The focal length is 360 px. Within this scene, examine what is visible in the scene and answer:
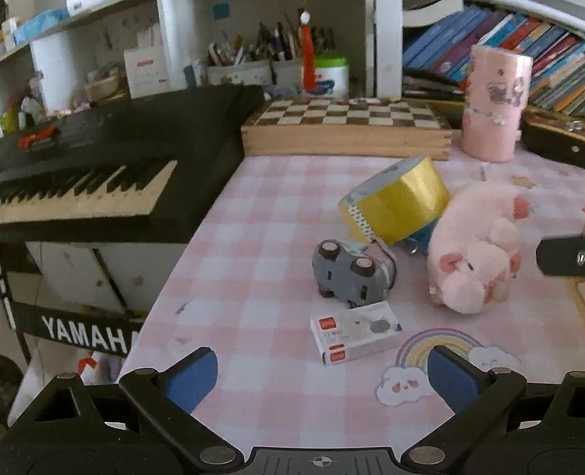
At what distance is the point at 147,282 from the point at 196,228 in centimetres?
76.2

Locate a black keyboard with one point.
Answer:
(83,174)

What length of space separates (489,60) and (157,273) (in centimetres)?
98.2

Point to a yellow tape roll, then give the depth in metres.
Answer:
(397, 205), 0.262 metres

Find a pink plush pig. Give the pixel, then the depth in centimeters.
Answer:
(476, 255), 22.3 centimeters

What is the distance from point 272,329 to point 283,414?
6.9cm

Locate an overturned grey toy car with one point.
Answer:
(351, 277)

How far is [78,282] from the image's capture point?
108.5 cm

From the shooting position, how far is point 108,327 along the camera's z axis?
0.777 metres

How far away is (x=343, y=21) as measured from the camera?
2.327 feet

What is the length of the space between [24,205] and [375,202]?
55.7 cm

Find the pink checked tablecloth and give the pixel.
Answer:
(246,270)

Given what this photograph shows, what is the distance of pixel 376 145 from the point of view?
0.461 m

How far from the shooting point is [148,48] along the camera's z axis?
658 millimetres

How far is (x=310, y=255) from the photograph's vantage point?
31.8 centimetres

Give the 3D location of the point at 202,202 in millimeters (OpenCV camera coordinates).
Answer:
(-105, -42, 407)

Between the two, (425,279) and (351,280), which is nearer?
(351,280)

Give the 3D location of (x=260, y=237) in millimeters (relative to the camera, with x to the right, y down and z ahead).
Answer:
(-31, 0, 347)

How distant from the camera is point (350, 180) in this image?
1.384 feet

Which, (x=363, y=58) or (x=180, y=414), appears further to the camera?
(x=363, y=58)

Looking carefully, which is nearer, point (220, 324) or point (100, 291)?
point (220, 324)

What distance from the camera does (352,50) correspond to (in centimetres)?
73.4
